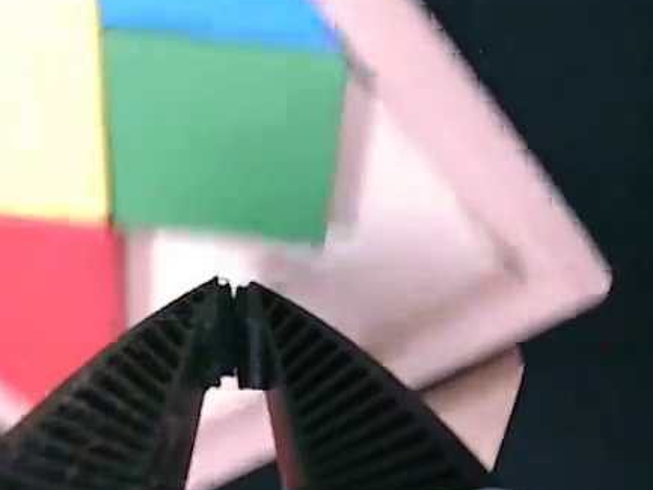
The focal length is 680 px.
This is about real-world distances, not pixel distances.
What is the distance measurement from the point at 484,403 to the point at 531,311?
2.8 cm

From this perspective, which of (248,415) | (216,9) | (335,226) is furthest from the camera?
(248,415)

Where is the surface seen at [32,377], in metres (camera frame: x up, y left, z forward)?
(-0.028, 0.061, 0.141)

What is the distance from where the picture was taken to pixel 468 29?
10.8cm

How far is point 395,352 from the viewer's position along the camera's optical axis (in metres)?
0.139

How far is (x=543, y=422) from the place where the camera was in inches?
6.15

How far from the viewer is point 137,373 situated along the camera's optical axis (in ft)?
0.328

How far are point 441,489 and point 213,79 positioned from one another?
0.213 ft

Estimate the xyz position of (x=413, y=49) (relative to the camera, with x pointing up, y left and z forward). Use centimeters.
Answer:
(3.0, -1.3, 10.6)

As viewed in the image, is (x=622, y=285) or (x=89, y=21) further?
(x=622, y=285)

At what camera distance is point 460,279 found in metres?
0.131

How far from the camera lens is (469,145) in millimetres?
115

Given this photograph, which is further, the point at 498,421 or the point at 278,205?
the point at 498,421

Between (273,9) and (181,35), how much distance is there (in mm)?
14

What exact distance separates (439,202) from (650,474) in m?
0.092

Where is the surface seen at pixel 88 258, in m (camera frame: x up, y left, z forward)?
(-0.003, 0.044, 0.124)

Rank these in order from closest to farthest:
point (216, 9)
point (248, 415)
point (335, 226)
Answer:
point (216, 9) < point (335, 226) < point (248, 415)

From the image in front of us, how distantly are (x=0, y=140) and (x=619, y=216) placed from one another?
0.358ft

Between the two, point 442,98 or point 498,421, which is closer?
point 442,98

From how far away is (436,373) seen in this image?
0.464ft

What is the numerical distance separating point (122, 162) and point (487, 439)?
9.9cm

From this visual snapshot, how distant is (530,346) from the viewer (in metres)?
0.144

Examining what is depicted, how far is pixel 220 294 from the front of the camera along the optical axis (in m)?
0.119
